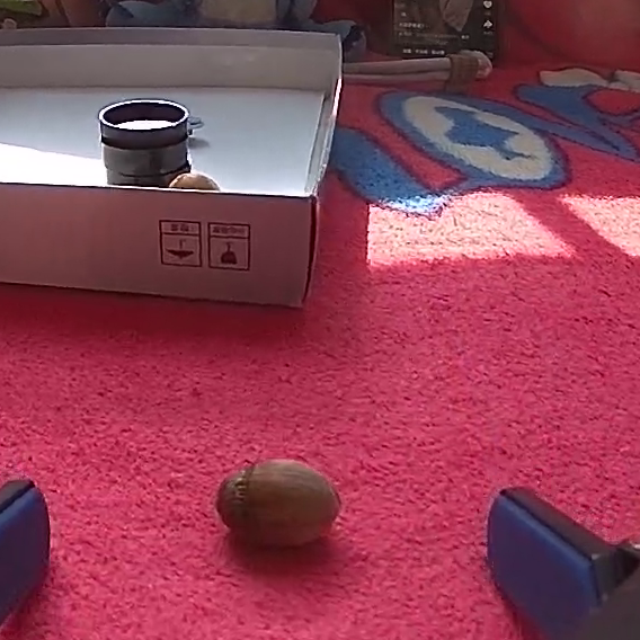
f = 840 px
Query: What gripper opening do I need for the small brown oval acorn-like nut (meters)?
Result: roughly 0.025 m
